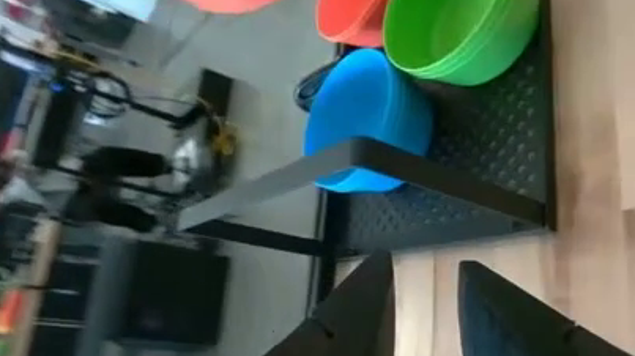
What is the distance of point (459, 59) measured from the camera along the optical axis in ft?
1.098

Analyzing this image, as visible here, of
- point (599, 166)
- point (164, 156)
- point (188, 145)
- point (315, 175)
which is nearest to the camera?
point (315, 175)

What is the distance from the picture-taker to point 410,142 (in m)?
0.393

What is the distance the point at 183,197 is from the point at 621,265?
324.9 centimetres

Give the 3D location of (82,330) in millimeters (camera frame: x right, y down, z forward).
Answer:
(-1185, 777, 2728)

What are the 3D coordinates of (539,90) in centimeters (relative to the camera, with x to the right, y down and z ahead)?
(15.4, -6.1, 33.8)

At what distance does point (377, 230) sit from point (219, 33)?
384.5cm

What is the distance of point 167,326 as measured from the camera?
8.359 feet

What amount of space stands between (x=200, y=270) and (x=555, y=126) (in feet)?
8.372

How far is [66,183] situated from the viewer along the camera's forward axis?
3.381 m

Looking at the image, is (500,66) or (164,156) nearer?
(500,66)

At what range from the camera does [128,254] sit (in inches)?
100.61

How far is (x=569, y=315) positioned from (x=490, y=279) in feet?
0.738

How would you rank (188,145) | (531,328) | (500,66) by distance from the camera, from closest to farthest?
1. (531,328)
2. (500,66)
3. (188,145)

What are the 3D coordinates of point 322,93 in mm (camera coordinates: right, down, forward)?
(6, -76, 470)

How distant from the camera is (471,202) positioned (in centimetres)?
26.2

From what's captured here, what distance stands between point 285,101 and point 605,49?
8.195 feet

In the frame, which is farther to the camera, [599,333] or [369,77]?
[369,77]

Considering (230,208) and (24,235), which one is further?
(24,235)

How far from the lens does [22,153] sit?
2.955 metres

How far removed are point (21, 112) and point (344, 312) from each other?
127.92 inches

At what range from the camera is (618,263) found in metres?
0.259

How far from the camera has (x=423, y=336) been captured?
0.367 m
